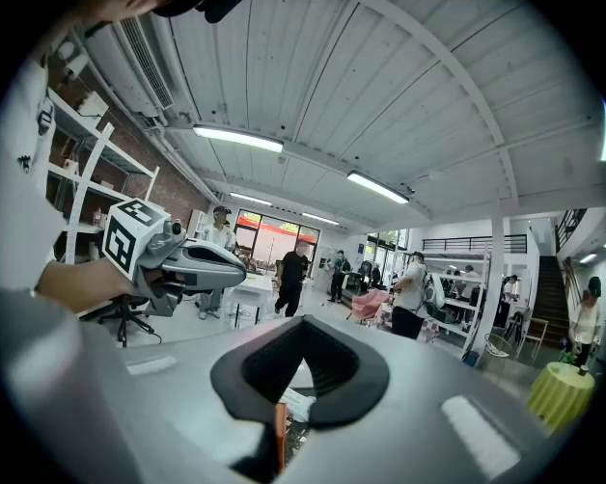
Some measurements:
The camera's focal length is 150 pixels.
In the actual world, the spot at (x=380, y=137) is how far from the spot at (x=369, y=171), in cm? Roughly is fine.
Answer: Around 75 cm, point to point.
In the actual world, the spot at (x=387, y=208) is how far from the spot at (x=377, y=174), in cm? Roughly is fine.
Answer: Around 131 cm, point to point.
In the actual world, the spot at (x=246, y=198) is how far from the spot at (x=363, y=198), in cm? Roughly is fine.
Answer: Around 300 cm, point to point.
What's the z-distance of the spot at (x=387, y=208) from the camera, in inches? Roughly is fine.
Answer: I'd say 126 in.
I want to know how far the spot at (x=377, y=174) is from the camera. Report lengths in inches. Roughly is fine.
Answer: I'd say 86 in.
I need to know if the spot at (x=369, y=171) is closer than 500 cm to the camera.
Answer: yes
